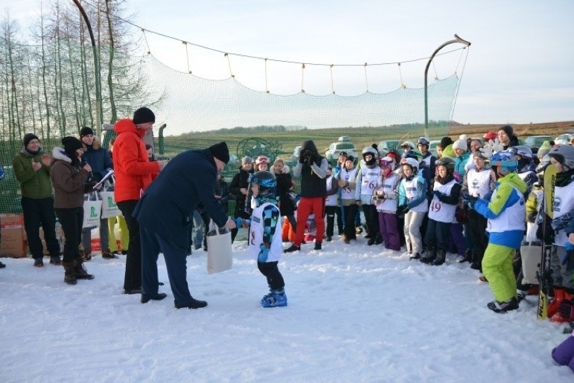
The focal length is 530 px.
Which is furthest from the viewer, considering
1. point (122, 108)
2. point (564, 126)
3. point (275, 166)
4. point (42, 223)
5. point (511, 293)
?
point (564, 126)

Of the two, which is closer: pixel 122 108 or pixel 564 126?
pixel 122 108

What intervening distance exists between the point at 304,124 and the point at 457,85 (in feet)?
13.2

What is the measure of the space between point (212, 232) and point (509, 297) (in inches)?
128

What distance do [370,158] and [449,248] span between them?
2089 millimetres

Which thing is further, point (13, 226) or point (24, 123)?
point (24, 123)

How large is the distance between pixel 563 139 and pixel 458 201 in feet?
13.2

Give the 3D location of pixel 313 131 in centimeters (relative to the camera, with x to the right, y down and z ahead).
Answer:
(56, -131, 1164)

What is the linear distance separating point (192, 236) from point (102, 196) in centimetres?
231

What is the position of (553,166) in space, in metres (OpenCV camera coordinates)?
(2.75, -0.26, 5.58)

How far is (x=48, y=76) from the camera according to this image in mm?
11139

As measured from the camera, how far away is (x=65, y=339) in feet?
15.6

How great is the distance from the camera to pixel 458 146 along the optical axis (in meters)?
8.97

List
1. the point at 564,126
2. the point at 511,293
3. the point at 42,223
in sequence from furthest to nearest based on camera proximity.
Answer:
the point at 564,126 > the point at 42,223 > the point at 511,293

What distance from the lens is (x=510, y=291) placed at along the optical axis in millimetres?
5801

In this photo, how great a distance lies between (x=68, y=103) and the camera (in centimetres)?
1142

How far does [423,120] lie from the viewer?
12.7 metres

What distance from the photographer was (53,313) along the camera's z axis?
5439mm

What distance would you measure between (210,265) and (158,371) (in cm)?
170

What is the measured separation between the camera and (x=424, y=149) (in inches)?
382

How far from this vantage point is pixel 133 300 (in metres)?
5.90

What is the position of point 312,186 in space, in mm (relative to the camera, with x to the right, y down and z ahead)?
(444, -92, 9425)

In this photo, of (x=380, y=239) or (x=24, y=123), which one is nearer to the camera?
(x=380, y=239)
